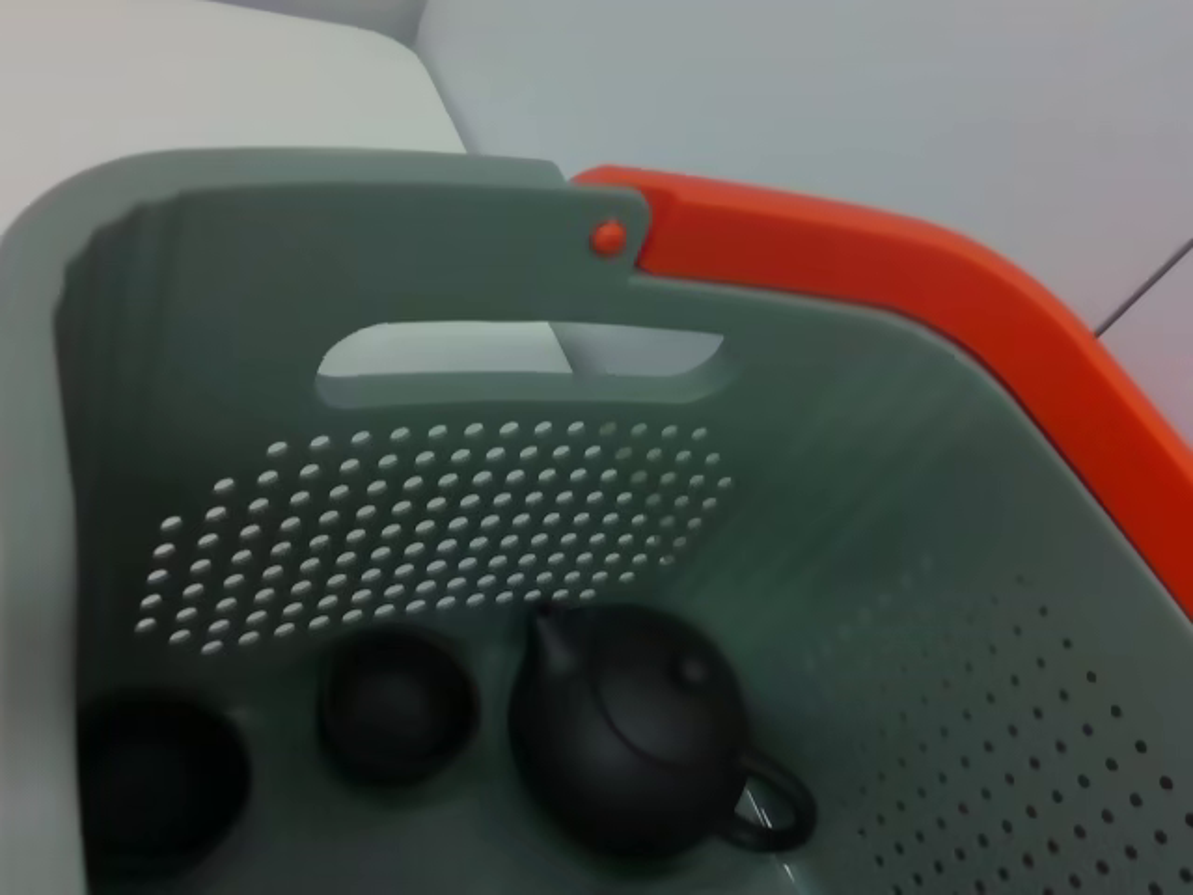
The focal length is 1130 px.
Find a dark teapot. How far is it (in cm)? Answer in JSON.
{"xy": [636, 754], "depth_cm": 32.3}
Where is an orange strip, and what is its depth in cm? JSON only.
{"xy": [718, 232], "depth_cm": 26.1}
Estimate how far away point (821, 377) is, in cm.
32.6
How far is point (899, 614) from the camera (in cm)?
35.2
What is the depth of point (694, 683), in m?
0.344
